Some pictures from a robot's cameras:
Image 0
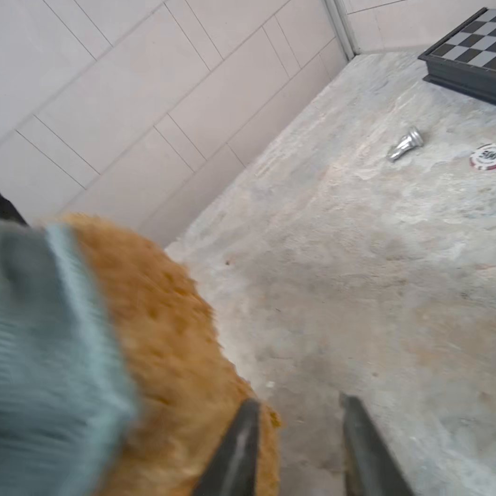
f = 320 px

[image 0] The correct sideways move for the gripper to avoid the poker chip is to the left.
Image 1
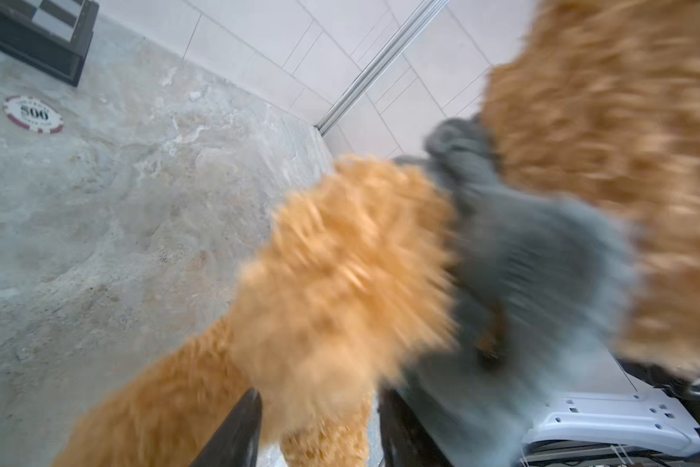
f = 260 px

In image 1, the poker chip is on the left.
